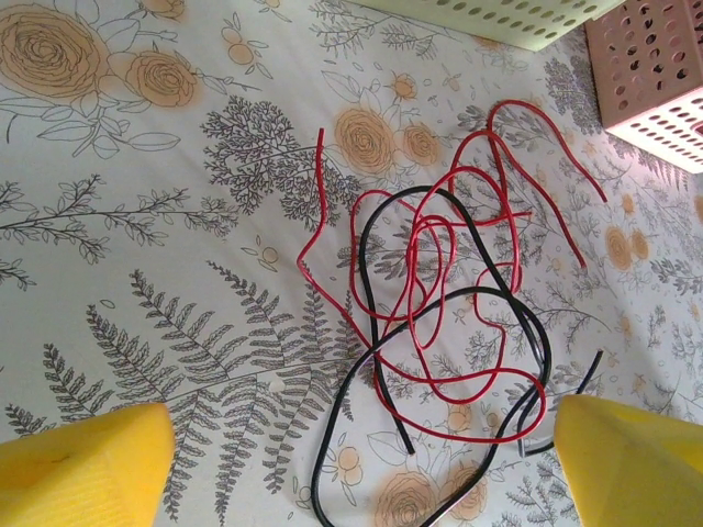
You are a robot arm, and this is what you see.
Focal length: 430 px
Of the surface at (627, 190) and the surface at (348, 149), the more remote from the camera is the surface at (627, 190).
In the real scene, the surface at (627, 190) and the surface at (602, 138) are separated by 2.1in, point to point.
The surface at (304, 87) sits 8.9in from the camera.
